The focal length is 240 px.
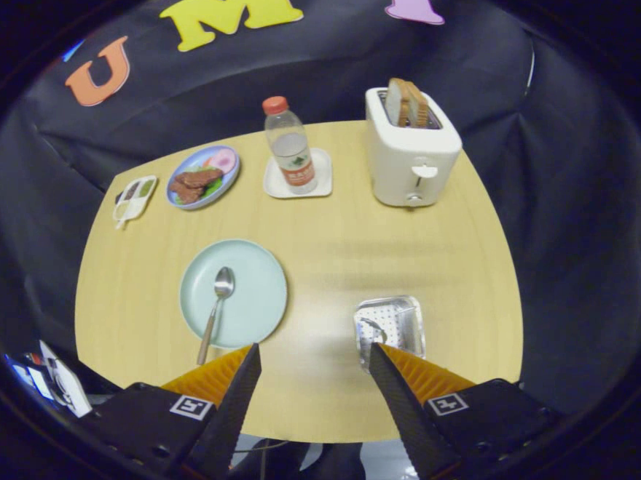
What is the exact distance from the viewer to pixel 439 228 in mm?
377

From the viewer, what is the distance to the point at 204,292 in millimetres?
376

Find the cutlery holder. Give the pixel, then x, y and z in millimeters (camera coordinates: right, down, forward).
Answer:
(390, 329), at (101, 148, 305)

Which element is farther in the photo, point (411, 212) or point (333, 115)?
point (333, 115)

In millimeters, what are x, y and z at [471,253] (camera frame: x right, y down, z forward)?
(263, 25, 346)

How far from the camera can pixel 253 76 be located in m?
0.461

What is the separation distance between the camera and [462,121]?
1.967 ft

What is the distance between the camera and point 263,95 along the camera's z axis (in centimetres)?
53.5

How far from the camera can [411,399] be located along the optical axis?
0.227ft

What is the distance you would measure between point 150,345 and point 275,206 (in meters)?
0.432

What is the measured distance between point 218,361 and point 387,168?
13.21 inches

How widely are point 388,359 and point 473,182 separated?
18.97 inches

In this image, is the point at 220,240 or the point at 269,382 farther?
the point at 220,240

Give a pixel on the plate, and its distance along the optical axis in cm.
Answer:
(254, 293), 36.5 cm

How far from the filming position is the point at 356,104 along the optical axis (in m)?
0.590

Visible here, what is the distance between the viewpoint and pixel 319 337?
32.3cm

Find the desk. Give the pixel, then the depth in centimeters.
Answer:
(339, 249), 38.6 centimeters

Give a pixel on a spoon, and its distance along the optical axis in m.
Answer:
(215,309), 0.345 m

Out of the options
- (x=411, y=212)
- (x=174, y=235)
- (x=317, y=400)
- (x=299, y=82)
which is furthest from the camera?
(x=299, y=82)

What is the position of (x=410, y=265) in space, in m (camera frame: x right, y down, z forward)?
(0.144, 0.047, 0.355)

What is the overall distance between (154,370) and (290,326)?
0.338m
